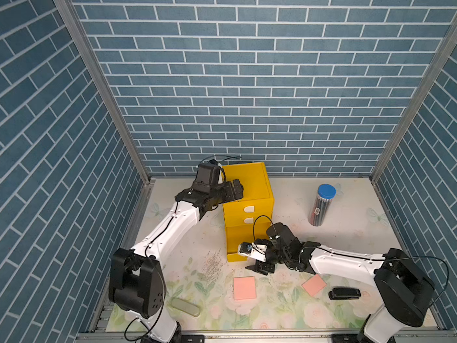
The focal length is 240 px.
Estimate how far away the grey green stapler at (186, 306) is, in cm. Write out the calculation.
Endpoints: (171, 301), (200, 312)
Physical span: about 11.0 cm
Span in pixels = sqrt((200 - 171)^2 + (312 - 301)^2) = 31 px
Depth = focal length * physical span / span in pixels = 240 * 11.0 / 31 = 85.2 cm
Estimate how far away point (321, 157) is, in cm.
117.7
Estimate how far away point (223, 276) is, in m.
0.911
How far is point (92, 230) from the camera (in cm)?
84.5
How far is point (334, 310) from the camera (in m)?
0.835
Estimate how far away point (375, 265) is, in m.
0.500
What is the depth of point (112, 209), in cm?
97.5
